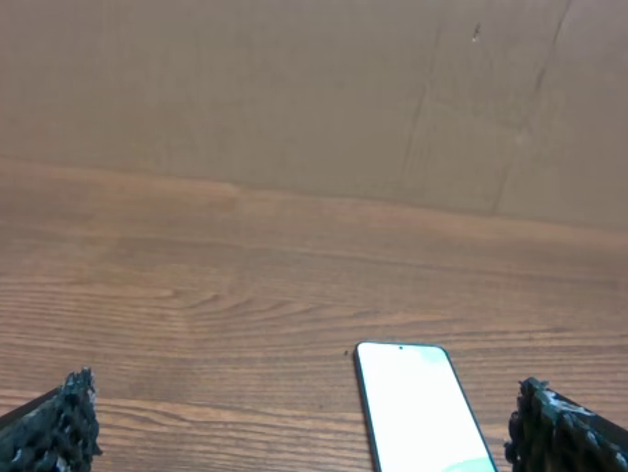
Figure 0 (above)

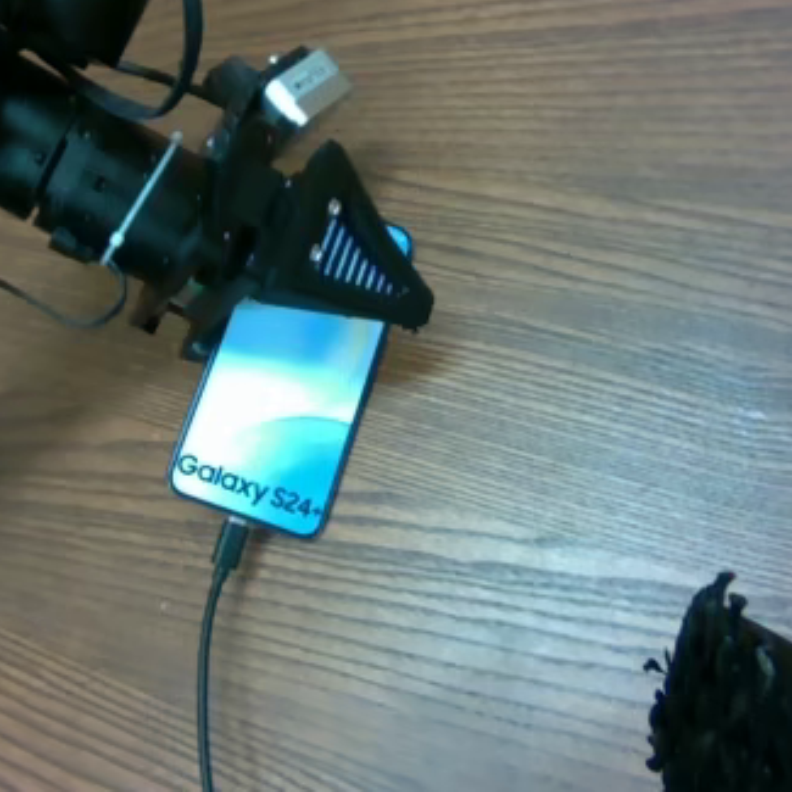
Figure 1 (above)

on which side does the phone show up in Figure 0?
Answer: Right
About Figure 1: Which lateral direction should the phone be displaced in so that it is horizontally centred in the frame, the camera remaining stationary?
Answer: Right
